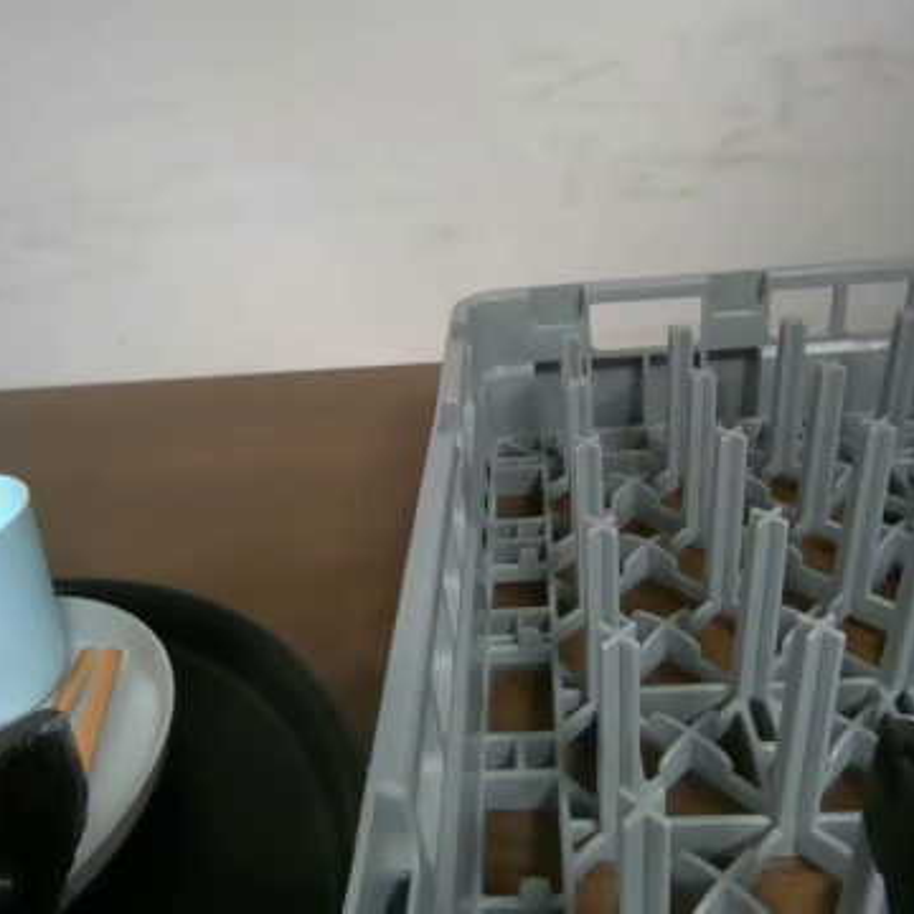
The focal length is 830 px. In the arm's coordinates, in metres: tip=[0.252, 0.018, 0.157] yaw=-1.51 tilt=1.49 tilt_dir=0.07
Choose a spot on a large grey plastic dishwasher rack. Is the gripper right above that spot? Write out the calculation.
Large grey plastic dishwasher rack: at (722, 465)
Going straight down, the gripper lands: below the picture
Offset right in the picture ≈ 0.087 m
Offset up in the picture ≈ 0.206 m
Picture right, in the arm's axes = (cos(yaw), sin(yaw)) = (cos(-1.51), sin(-1.51)) = (0.061, -0.998)
Picture up, in the arm's axes = (-sin(yaw), cos(yaw)) = (0.998, 0.061)
Move = offset right · picture right + offset up · picture up = 0.087 · (0.061, -0.998) + 0.206 · (0.998, 0.061) = (0.211, -0.074) m
Goal = tip + move = (0.252, 0.018) + (0.211, -0.074) = (0.463, -0.056) m
Distance to move = √(0.211² + (-0.074)²) = 0.224 m
Lined up (within 0.02 m)? 0.224 ≥ 0.02, so no
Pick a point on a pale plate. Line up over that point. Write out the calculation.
Pale plate: at (102, 625)
Going straight down, the gripper lands: below the picture
Offset right in the picture ≈ -0.173 m
Offset up in the picture ≈ 0.204 m
Picture right, in the arm's axes = (cos(yaw), sin(yaw)) = (cos(-1.51), sin(-1.51)) = (0.061, -0.998)
Picture up, in the arm's axes = (-sin(yaw), cos(yaw)) = (0.998, 0.061)
Move = offset right · picture right + offset up · picture up = -0.173 · (0.061, -0.998) + 0.204 · (0.998, 0.061) = (0.193, 0.185) m
Goal = tip + move = (0.252, 0.018) + (0.193, 0.185) = (0.445, 0.203) m
Distance to move = √(0.193² + 0.185²) = 0.267 m
Lined up before moving (within 0.02 m)? 0.267 ≥ 0.02, so no
